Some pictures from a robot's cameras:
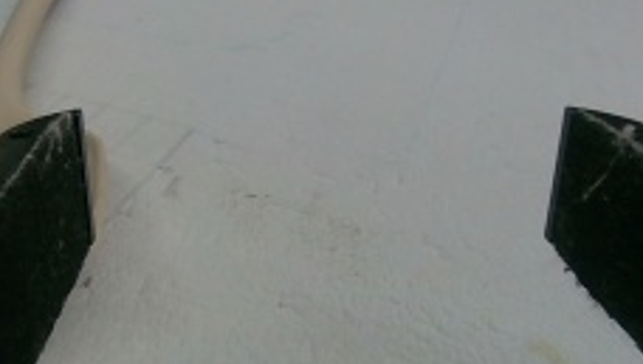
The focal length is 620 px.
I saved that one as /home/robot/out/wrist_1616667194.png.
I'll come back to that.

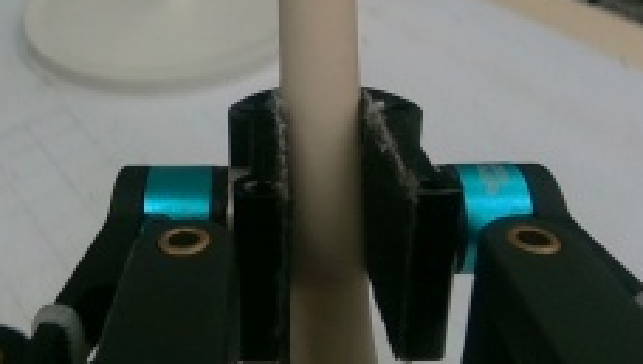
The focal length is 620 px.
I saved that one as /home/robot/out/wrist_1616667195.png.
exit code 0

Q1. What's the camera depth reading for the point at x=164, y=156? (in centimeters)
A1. 31.2

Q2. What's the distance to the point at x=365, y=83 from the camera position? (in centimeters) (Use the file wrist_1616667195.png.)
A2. 35.3

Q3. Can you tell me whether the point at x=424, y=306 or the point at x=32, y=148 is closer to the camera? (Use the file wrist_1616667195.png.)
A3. point at x=424, y=306

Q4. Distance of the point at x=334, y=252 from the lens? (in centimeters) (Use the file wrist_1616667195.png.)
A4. 10.6

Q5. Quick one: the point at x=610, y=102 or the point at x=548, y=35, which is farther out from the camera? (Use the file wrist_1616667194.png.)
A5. point at x=548, y=35

